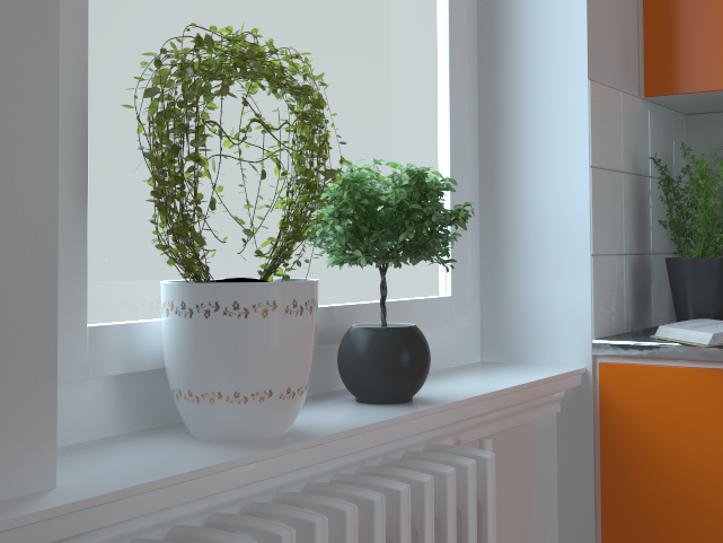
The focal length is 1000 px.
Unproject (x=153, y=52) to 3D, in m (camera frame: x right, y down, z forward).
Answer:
(-0.30, -0.31, 1.42)

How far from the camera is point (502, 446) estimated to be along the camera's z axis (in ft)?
6.36

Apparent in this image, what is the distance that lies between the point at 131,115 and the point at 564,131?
1.05 meters

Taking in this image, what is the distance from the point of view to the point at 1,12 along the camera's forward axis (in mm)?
1028

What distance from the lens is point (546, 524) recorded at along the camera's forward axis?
210 cm

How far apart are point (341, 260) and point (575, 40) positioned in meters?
0.84

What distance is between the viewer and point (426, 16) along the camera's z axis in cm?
203

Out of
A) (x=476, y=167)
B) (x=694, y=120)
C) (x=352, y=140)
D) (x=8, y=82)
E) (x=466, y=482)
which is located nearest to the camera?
(x=8, y=82)

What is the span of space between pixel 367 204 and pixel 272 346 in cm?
38

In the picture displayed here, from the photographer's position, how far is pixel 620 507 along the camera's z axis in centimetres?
207

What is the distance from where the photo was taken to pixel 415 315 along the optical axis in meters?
1.98

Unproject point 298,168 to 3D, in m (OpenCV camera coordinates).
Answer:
(-0.09, -0.15, 1.48)

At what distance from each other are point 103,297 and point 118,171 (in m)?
0.17

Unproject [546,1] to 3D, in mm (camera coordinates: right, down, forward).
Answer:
(402, -587, 2130)

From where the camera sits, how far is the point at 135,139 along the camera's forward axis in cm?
140

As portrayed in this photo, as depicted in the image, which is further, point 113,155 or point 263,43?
point 263,43

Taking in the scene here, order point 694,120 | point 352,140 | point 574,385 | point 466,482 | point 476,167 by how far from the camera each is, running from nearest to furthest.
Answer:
point 466,482, point 352,140, point 574,385, point 476,167, point 694,120

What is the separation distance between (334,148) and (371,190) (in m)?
0.19

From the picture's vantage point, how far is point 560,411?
214 cm

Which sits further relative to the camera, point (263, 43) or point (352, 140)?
point (352, 140)

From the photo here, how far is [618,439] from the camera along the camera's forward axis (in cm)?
206

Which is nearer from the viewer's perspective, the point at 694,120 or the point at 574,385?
the point at 574,385

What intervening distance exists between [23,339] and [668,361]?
4.47 feet
